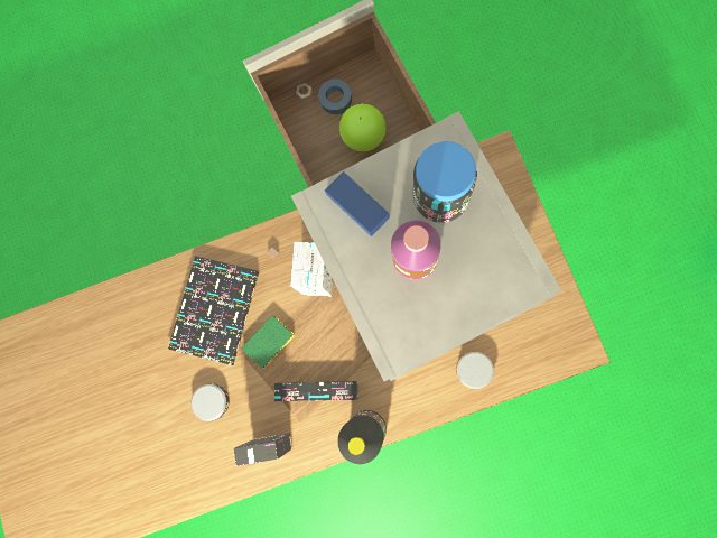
Q: How far is the can seen at (474, 370) from me, looking through this camera? Use m.
A: Roughly 1.38m.
Q: How far is the bottle seen at (362, 437) from me, looking through this camera? Use m.
A: Roughly 1.13m.
Q: How far is the box seen at (316, 391) from me, looking through this camera? Use m.
A: Roughly 1.40m.
Q: How far is the spot at pixel (320, 233) from me, looking through this camera? Use m.
A: Roughly 0.89m.
Q: How far is the jar seen at (444, 182) from me, looking through this camera? Use m.
A: Roughly 0.76m.
